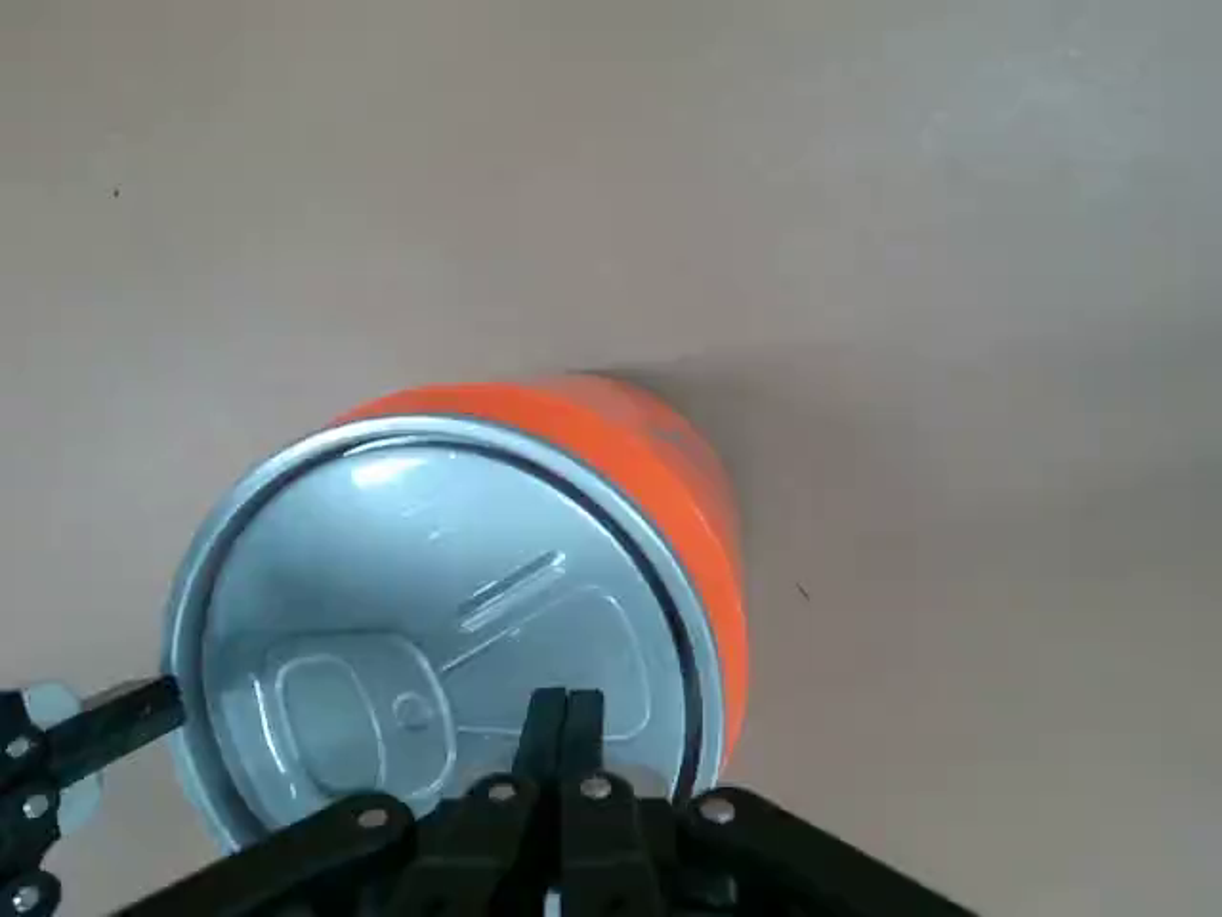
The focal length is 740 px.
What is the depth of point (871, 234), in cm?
37.0
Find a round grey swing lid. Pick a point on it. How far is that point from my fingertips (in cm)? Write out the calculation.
Where the fingertips would meet: pixel (573, 720), depth: about 15.6 cm
Round grey swing lid: pixel (409, 574), depth: about 19.9 cm
Forward = object depth - fingertip depth = 19.9 - 15.6 = 4.3 cm
Right of the fingertips: about -4.6 cm
Down from the fingertips: about -2.4 cm
Straight-line distance = sqrt(forward^2 + right^2 + down^2) = sqrt(4.3^2 + (-4.6)^2 + (-2.4)^2) = 6.7 cm
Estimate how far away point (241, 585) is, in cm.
20.7
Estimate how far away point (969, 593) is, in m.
0.384
